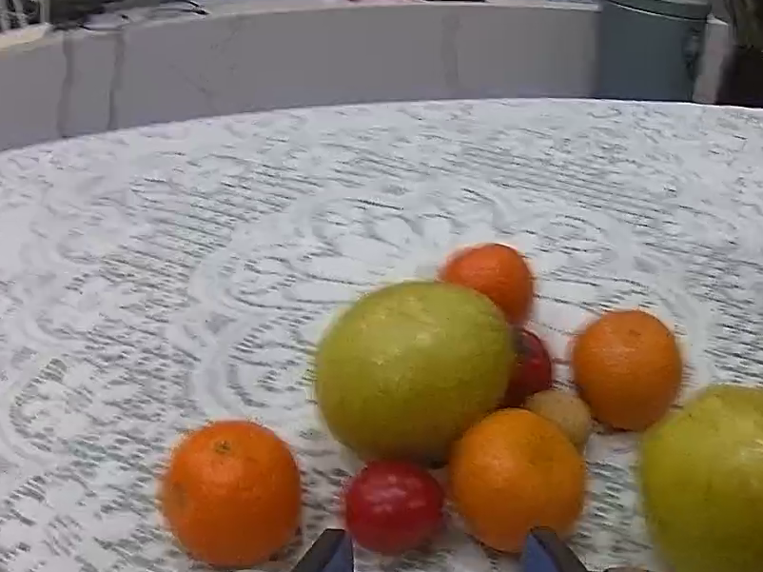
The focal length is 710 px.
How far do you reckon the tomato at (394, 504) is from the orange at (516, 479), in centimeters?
3.8 centimeters.
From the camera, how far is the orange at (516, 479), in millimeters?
211 millimeters.
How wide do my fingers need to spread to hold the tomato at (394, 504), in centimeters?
3.2 centimeters.
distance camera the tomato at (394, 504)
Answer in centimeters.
21.7 centimeters.
